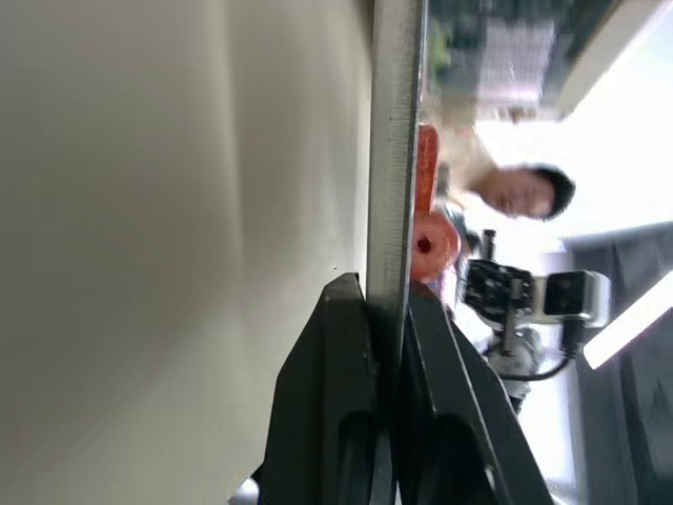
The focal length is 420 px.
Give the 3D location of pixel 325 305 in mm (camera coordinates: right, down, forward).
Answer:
(-2, 9, 74)

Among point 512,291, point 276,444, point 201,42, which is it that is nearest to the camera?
point 276,444

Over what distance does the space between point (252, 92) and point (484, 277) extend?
322mm

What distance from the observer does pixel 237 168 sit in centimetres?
11.9

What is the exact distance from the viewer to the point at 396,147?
6.2cm

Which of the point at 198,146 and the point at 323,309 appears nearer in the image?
the point at 323,309

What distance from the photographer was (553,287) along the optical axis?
1.181 ft

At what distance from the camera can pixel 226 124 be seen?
0.115 metres

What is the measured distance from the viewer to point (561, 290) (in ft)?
1.164

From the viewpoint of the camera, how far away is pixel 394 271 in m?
0.065

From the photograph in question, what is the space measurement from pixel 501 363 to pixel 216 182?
1.257ft

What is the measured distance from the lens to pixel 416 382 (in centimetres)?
6.2

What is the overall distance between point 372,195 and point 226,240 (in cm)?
6.1

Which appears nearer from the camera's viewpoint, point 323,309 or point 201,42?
point 323,309

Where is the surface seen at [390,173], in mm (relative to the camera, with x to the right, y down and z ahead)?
(8, -12, 63)

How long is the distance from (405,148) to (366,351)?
1.24 inches

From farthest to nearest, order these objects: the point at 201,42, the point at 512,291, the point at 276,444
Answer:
the point at 512,291 → the point at 201,42 → the point at 276,444

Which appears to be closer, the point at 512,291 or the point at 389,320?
the point at 389,320

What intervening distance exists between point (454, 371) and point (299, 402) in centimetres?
2.4

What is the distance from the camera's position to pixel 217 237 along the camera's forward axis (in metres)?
0.111

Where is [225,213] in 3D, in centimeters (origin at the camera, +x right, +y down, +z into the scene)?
(-3.0, -1.1, 11.4)

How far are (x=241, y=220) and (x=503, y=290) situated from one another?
0.321 meters

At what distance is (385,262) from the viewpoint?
0.066m
